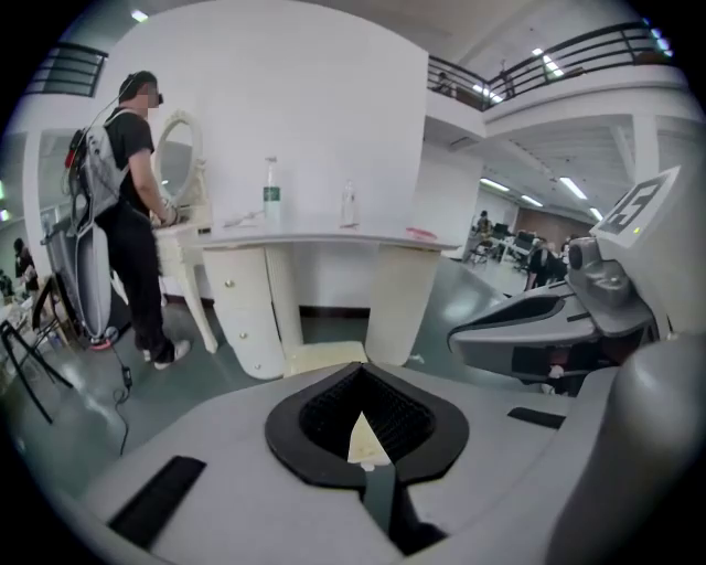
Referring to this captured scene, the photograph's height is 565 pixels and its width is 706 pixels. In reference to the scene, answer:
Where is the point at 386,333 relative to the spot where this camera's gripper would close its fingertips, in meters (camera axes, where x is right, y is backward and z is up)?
(0.134, -0.657, -0.194)

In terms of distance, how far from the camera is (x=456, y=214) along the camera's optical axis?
3463 mm

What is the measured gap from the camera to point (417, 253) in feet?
1.87

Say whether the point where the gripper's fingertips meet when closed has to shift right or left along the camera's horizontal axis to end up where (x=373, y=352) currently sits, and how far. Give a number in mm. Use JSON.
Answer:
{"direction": "right", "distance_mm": 82}

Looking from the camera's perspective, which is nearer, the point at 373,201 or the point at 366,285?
the point at 373,201

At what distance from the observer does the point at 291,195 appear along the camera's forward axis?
0.86m

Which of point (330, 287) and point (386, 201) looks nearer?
point (386, 201)

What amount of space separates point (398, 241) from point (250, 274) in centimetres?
48.8

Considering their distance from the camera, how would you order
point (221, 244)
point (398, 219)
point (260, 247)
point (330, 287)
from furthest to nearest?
1. point (330, 287)
2. point (398, 219)
3. point (260, 247)
4. point (221, 244)

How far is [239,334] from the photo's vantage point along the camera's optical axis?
21.46 inches

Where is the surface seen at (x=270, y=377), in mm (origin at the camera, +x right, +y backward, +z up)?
(-427, -711, -479)

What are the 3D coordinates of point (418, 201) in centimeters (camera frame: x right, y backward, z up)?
(134.6, -331.0, 175.5)

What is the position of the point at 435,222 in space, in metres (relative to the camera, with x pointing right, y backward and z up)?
(1.808, -3.530, 1.376)

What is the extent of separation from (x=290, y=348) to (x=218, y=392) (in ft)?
1.52

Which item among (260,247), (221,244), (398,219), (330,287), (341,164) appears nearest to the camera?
(221,244)

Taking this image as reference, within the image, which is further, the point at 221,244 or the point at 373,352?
the point at 373,352

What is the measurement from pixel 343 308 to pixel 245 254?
840mm

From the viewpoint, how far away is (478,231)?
12.701 feet

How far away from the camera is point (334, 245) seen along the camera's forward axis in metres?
1.01

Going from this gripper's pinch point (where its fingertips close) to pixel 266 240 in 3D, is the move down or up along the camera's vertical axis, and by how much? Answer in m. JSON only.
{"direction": "up", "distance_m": 0.171}

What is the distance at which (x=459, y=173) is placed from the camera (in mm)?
3049

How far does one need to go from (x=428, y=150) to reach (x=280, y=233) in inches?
155.65

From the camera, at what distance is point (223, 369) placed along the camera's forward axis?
0.72 metres

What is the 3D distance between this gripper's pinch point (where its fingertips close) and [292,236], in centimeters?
42.8

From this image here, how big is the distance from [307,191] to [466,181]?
4047mm

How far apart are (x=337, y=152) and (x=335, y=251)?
57.0cm

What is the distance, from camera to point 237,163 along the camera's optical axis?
2.409 feet
